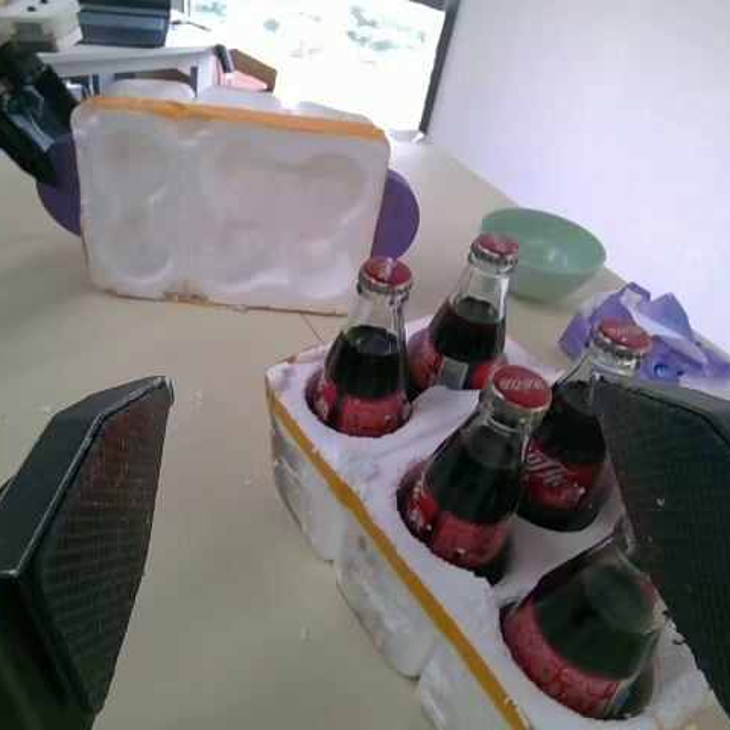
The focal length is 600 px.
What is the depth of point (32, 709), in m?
0.062
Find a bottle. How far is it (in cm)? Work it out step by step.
Location: (568, 470)
Edges: (553, 530), (610, 318)
Span in the image = sqrt((610 - 553)^2 + (530 - 318)^2) = 220 px
True span: about 11.5 cm
Distance = focal length * true span / span in the image = 600 * 11.5 / 220 = 31.4 cm
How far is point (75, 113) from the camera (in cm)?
44.6
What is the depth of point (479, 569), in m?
0.293
